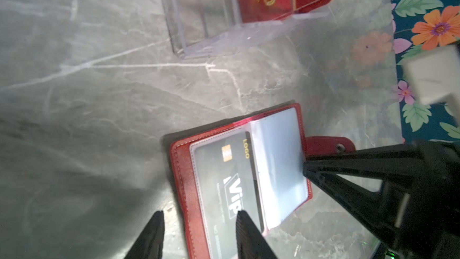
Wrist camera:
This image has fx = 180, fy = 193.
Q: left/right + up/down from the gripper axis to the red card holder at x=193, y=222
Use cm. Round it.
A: 1 left, 3 down
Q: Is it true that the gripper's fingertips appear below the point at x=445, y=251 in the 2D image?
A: no
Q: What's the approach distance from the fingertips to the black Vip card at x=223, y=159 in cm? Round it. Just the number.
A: 5
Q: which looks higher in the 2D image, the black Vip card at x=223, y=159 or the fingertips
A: the black Vip card at x=223, y=159
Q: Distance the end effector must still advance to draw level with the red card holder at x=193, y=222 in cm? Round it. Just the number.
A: 2
